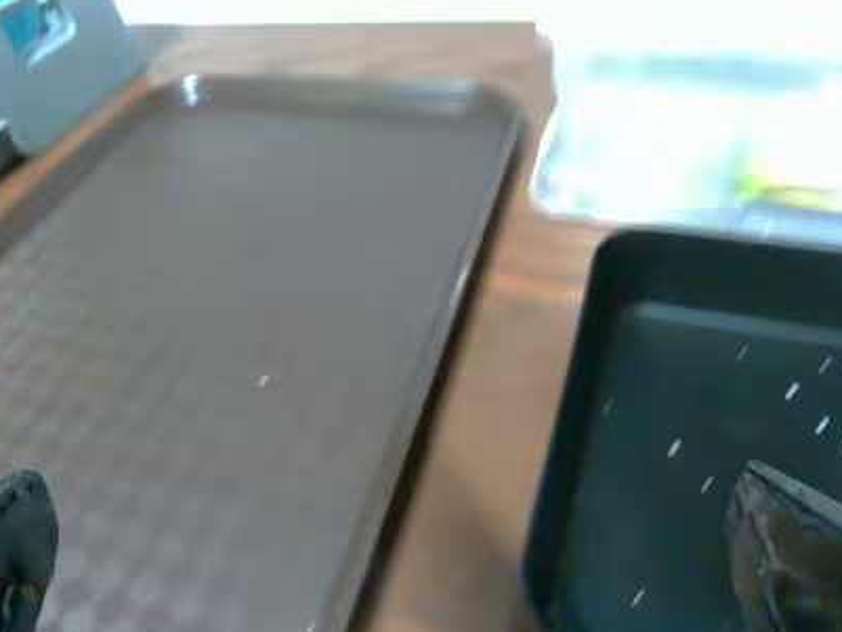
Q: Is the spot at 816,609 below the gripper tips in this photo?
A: Yes
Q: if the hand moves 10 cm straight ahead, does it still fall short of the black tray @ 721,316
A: Yes
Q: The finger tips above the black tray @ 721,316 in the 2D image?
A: No
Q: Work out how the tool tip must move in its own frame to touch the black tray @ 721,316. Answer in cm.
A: right by 15.0, down by 6.7, forward by 19.4
